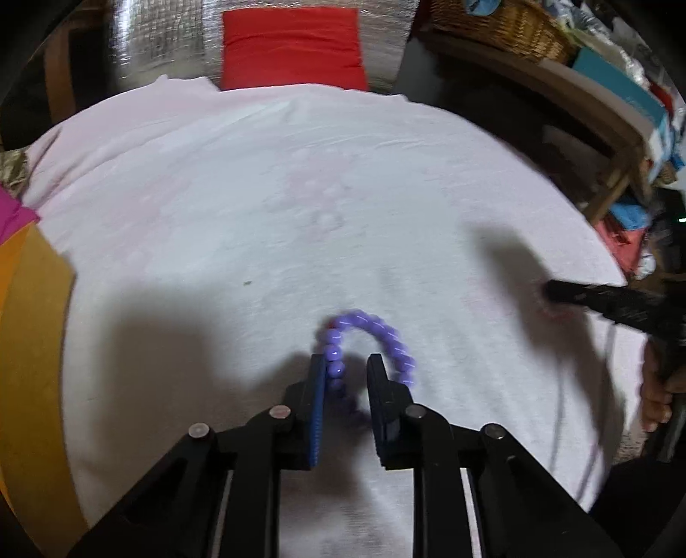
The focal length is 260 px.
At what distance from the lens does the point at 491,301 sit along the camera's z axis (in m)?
0.171

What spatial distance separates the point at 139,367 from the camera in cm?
11.3

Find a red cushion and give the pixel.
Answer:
[291,47]

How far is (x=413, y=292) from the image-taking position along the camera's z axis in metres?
0.164

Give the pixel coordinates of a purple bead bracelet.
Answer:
[368, 343]

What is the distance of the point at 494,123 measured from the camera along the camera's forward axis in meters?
0.709

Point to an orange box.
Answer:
(30, 365)

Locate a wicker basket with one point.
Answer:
(501, 21)

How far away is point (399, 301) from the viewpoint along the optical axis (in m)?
0.160

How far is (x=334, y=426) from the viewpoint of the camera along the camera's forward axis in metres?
0.115

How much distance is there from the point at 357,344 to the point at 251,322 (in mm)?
60

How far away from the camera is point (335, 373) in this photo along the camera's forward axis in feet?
0.415

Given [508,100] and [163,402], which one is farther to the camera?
[508,100]

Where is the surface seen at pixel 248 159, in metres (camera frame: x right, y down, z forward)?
(-0.096, -0.137, 0.229)

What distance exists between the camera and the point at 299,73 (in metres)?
0.477

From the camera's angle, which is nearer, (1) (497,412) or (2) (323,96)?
(1) (497,412)

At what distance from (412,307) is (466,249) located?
0.084 metres

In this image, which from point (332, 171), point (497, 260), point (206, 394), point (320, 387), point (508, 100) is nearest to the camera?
point (320, 387)

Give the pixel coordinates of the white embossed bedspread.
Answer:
(299, 206)

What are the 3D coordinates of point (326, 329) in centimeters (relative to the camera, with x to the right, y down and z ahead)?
(-0.9, 1.9, 14.4)

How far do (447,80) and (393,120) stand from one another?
79.4 centimetres

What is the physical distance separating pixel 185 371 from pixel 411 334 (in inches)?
5.06
